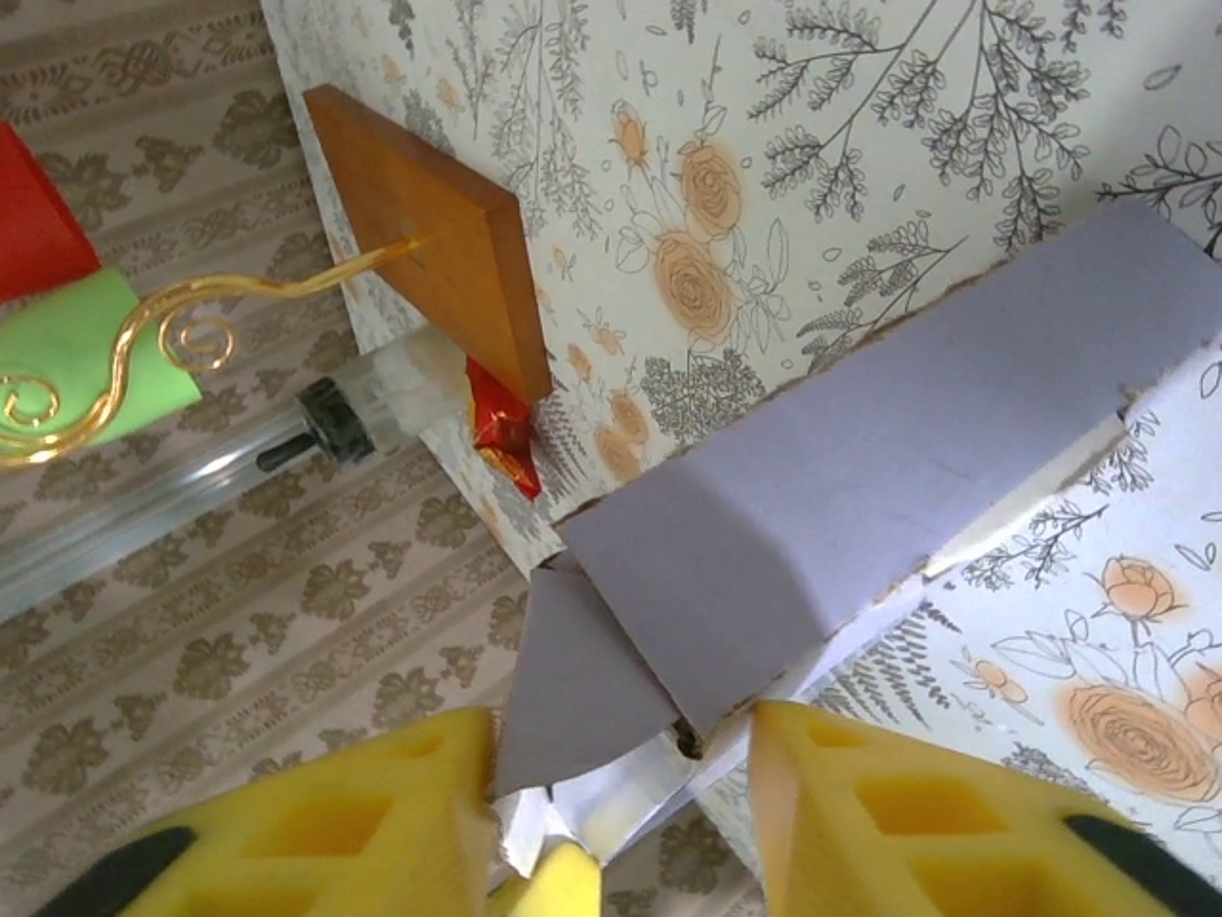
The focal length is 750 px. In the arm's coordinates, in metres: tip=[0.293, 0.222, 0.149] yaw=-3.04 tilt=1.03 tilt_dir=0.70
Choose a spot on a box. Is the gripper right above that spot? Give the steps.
Box: at (898, 478)
Going straight down, the gripper lands at: (1192, 297)
Gap right in the image: about -0.003 m
Gap up in the image: about 0.012 m (as if seen from straight overhead; perspective puts the point's pixel below the landing spot)
Image right, in the arm's axes = (cos(yaw), sin(yaw)) = (cos(-3.04), sin(-3.04)) = (-0.995, -0.101)
Image up, in the arm's axes = (-sin(yaw), cos(yaw)) = (0.101, -0.995)
Move = gap right * image right + gap up * image up = -0.003 * (-0.995, -0.101) + 0.012 * (0.101, -0.995) = (0.004, -0.012) m
New position = tip + move = (0.293, 0.222) + (0.004, -0.012) = (0.297, 0.210) m
Distance to move = sqrt(0.004^2 + (-0.012)^2) = 0.013 m
Lined up (within 0.02 m)? 0.013 < 0.02, so yes
